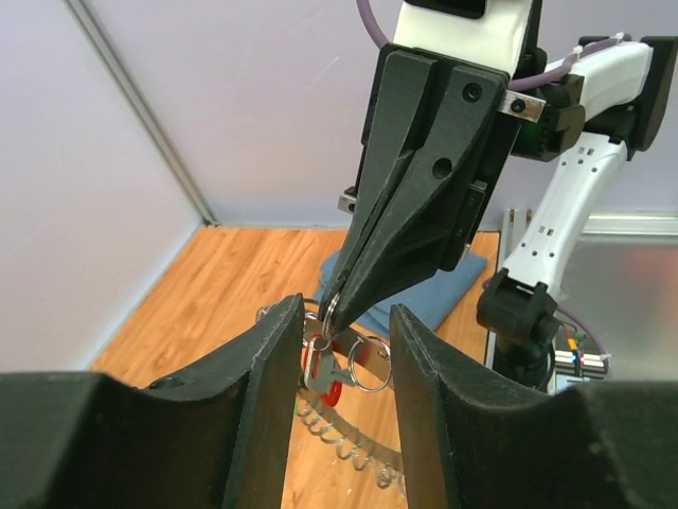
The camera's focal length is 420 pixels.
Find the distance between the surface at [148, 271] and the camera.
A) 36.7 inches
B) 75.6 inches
A
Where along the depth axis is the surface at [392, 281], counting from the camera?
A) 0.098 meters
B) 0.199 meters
B
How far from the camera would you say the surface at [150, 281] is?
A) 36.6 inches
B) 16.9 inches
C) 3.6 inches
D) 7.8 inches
A
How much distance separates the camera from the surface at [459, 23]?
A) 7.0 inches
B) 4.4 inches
A
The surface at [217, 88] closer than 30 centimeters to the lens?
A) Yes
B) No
B
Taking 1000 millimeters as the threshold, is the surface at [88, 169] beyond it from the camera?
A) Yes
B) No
B
